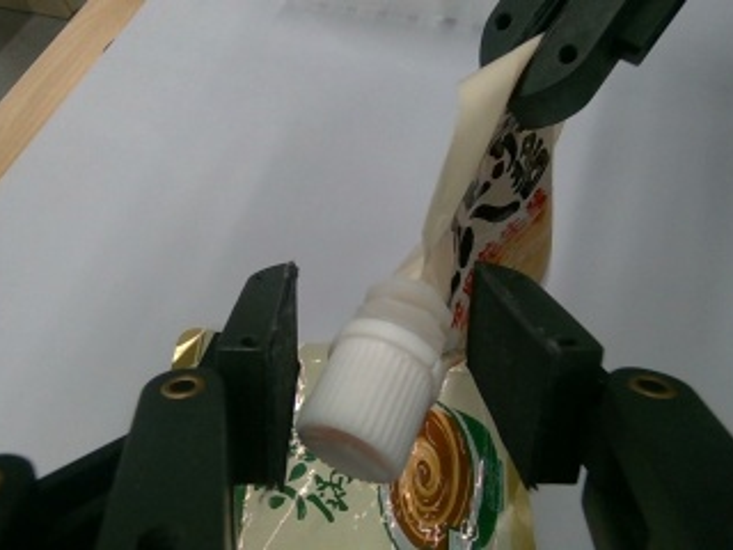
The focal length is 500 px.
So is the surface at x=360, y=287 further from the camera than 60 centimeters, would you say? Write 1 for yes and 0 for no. 0
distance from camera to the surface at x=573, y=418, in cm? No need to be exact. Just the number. 8
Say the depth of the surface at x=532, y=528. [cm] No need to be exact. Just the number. 22
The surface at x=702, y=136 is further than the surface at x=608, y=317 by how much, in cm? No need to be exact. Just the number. 5
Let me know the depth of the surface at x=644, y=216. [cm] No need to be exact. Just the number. 29
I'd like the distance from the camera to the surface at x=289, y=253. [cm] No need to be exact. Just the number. 30
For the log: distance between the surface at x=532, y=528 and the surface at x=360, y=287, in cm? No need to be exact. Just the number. 14
